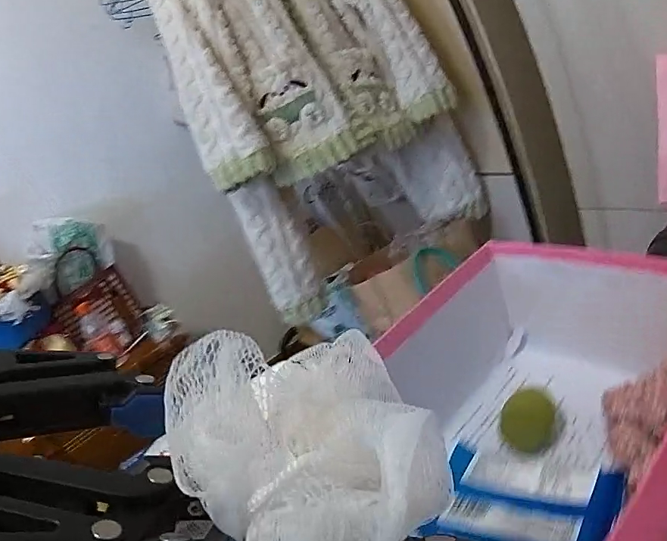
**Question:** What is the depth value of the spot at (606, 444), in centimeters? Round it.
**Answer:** About 35 cm from the camera.

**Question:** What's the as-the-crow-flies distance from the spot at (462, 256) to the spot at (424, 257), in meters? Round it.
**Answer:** Just about 0.11 m.

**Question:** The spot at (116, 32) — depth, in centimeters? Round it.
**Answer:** Somewhere near 145 cm.

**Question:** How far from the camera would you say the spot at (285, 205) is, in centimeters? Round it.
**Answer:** 119 cm, roughly.

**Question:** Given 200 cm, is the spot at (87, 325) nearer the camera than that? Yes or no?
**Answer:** yes

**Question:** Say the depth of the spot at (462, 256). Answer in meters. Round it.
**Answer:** About 1.33 m.

